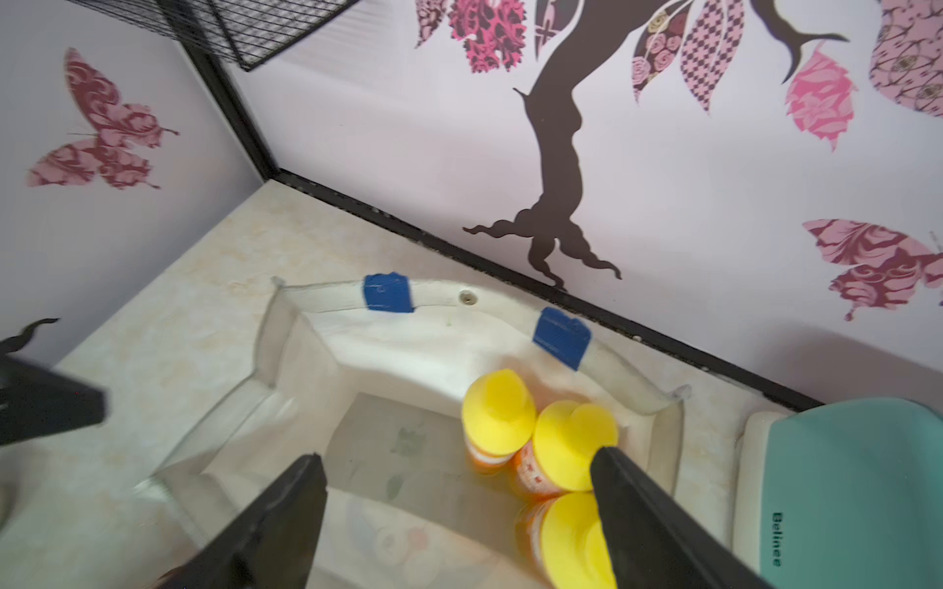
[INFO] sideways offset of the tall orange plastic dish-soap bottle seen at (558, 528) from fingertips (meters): 0.06 right
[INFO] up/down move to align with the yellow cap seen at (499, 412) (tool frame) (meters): 0.07 down
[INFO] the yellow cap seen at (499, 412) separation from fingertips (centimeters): 12
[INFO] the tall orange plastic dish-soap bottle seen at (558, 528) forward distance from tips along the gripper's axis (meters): 0.05
